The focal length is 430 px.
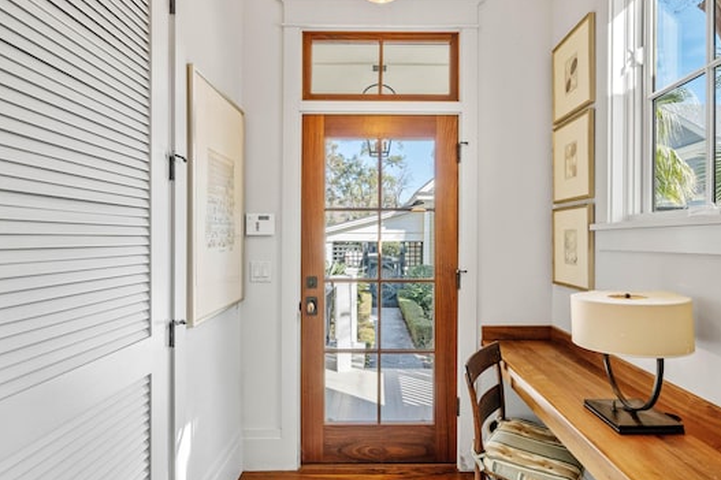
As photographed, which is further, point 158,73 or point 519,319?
point 519,319

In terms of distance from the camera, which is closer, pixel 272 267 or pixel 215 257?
pixel 215 257

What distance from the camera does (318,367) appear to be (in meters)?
2.43

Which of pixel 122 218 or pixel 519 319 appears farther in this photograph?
pixel 519 319

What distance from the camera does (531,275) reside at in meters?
2.39

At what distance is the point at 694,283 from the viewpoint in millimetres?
1274

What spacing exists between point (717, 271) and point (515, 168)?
1.31m

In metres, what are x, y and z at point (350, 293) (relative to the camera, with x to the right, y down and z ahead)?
(-0.05, 0.31, 2.45)

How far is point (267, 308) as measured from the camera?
95.4 inches

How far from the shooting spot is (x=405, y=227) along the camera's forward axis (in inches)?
96.0

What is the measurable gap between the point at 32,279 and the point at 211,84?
1.26 m

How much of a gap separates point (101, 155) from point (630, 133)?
6.29ft

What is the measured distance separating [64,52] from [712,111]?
185 cm

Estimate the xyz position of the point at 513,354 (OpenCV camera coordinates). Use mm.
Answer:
(750, 561, 2051)

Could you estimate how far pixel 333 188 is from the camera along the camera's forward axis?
2.44 meters

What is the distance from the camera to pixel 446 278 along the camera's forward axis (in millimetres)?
2408

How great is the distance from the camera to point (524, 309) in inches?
93.8

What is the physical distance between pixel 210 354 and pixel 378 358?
3.06 feet

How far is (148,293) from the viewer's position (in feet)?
4.70

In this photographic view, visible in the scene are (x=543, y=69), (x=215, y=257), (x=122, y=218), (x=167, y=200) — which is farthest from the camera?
(x=543, y=69)

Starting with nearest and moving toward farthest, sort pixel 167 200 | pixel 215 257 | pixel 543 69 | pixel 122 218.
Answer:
pixel 122 218, pixel 167 200, pixel 215 257, pixel 543 69

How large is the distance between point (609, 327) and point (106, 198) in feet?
4.76

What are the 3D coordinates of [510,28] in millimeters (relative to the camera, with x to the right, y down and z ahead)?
(854, -1200, 2372)
